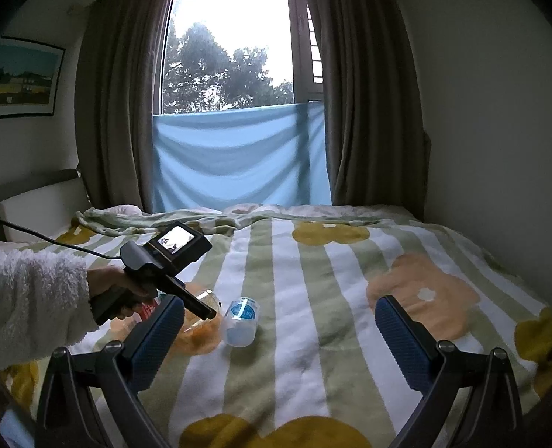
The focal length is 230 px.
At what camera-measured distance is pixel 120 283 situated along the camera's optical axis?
9.49 inches

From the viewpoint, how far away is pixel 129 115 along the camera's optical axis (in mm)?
953

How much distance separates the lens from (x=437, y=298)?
0.373 metres

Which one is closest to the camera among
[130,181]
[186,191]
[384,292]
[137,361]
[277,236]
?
[137,361]

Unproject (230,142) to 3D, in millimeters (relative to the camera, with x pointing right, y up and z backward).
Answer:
(-260, 468, -1225)

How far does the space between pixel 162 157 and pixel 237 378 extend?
1.317m

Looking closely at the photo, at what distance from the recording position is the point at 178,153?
1227 millimetres

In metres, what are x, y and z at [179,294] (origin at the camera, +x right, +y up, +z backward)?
(-0.129, -0.093, -0.272)

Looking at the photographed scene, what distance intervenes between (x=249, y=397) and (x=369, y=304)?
288mm

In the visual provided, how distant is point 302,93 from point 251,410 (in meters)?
1.382

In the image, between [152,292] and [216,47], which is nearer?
[152,292]

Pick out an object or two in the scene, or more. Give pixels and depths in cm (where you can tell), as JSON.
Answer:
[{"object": "blue cloth", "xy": [241, 158], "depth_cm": 125.1}, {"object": "striped flowered blanket", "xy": [315, 313], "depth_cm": 40.1}, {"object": "white bottle", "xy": [241, 320], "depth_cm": 32.4}, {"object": "window", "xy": [230, 48]}]

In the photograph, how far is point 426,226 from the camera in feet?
2.046

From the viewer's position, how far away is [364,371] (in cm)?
26.4

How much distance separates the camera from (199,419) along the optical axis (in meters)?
0.193

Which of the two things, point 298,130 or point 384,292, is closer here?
point 384,292

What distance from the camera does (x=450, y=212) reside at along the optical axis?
822mm

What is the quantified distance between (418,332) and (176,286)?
10.85 inches
